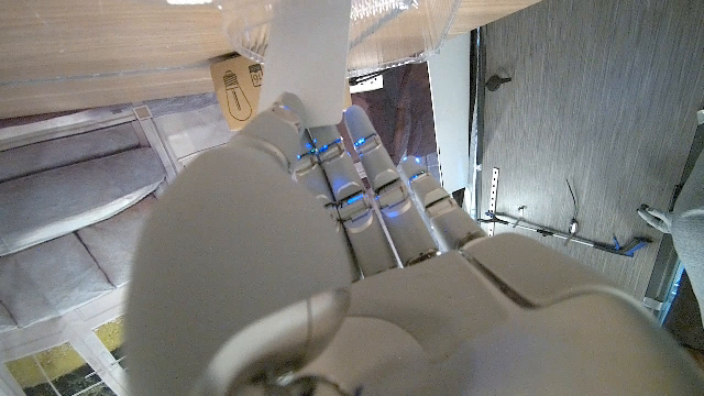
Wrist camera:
Please tell me the depth of the surface at column 551, row 52 as seen from the camera. I need it in meters. Answer in JSON. -> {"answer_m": 1.270}
What's the 3D distance the surface at column 581, row 134 to the surface at column 535, row 213, in meters? Answer in JSON. -> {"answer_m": 0.504}
I'd like the distance from the camera to the surface at column 581, row 134. I need it in meters. Answer in JSON. -> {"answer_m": 1.258}
what is distance of the surface at column 535, row 213 to the camera
I need it in meters. Answer in JSON. -> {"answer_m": 1.585}
Which has the lower depth value, the surface at column 618, row 19 or the surface at column 397, row 90? Answer in JSON. -> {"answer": "surface at column 397, row 90"}
What is the Euclidean distance between the surface at column 578, row 37 and the surface at column 121, row 183, in meters? Answer in JSON. -> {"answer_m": 1.848}
How far off is the surface at column 618, row 19 from the surface at column 551, row 52, in meters? Answer in JSON. -> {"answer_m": 0.252}
How far does the surface at column 121, row 183 lie from the point of view of this shot, in meters? Answer in JSON. -> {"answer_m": 0.558}
